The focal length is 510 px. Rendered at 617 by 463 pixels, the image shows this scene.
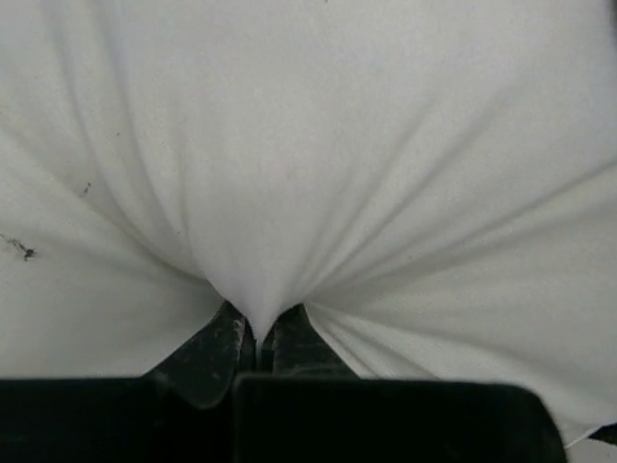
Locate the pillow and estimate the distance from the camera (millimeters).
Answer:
(272, 116), 180 millimeters

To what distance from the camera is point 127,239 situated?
0.578ft

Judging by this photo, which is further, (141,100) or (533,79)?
(533,79)

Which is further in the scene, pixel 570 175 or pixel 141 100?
pixel 570 175

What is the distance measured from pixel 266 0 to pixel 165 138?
0.063 metres

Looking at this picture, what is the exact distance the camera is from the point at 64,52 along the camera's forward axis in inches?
6.90

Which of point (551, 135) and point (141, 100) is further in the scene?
point (551, 135)

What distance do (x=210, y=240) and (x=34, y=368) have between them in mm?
81

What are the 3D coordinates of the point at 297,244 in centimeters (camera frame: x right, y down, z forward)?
(-0.4, 0.4, 17.0)

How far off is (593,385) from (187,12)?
0.235 metres

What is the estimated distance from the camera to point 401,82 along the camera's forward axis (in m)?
0.195

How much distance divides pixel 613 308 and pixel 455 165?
0.347 ft

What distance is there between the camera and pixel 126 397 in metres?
0.037

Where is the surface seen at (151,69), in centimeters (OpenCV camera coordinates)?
(-5.5, -5.7, 17.5)

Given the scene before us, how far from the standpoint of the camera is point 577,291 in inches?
8.80

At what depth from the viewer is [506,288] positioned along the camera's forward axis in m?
0.208

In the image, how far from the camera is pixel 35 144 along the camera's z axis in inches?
6.91

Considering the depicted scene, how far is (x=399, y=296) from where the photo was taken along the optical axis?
0.187 m
